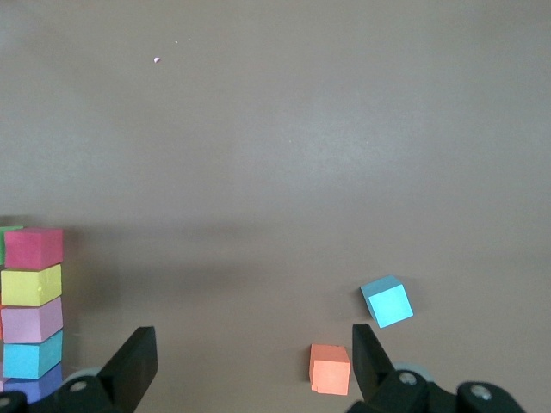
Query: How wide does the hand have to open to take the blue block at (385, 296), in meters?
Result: 0.066
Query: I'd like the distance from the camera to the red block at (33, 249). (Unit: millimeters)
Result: 543
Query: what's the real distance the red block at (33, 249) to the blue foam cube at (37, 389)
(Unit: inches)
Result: 9.6
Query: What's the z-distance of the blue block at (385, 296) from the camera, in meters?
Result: 0.560
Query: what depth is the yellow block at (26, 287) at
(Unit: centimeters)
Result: 54.8
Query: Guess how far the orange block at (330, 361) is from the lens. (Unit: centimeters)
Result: 57.1
